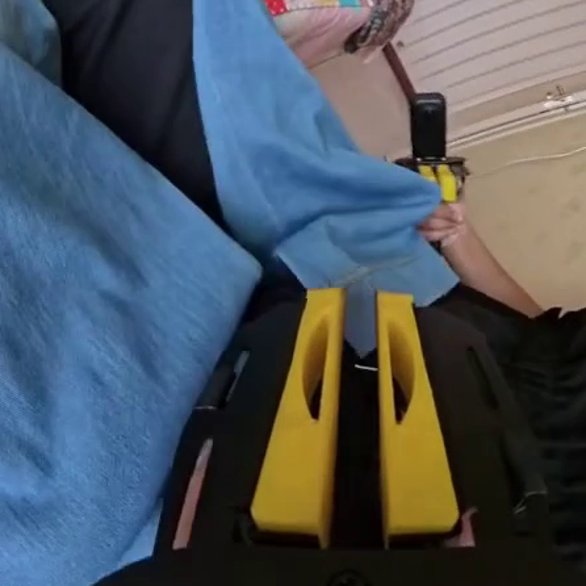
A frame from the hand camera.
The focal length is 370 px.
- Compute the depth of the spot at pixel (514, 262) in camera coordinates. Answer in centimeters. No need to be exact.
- Roughly 117 centimeters from the viewpoint.
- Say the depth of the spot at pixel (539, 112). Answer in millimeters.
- The depth is 1911 millimeters.
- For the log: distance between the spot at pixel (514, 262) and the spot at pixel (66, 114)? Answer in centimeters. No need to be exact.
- 135 centimeters or so.
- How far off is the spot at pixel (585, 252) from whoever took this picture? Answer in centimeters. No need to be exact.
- 96 centimeters, roughly.
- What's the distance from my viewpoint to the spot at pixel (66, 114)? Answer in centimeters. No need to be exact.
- About 21 centimeters.
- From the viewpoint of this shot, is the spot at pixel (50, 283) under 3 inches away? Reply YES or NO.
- NO
